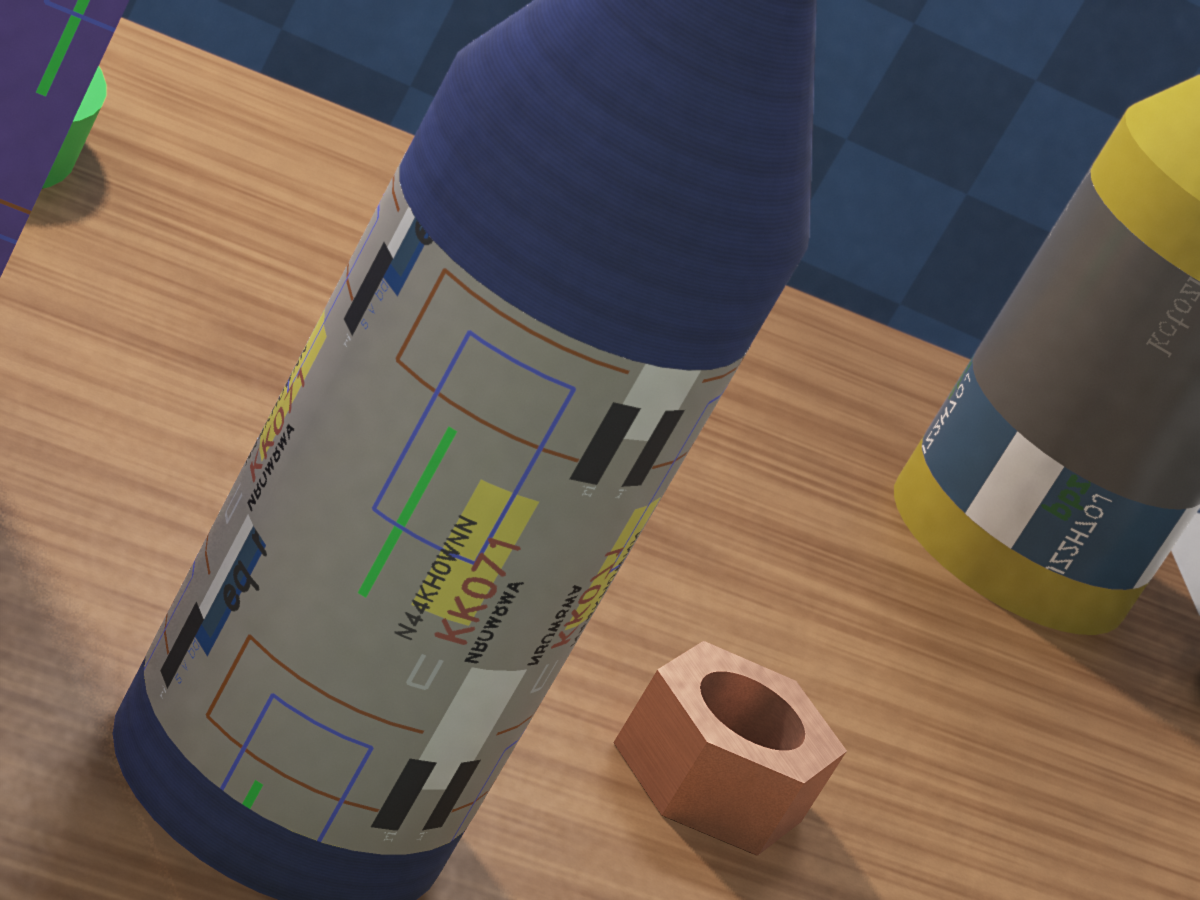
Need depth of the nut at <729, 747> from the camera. Roughly 69.7 cm.
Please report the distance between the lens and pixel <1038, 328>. Close to 84.1 cm.
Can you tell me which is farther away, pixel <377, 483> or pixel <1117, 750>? That would be pixel <1117, 750>.
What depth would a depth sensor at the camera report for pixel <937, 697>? I'd say 80.3 cm.
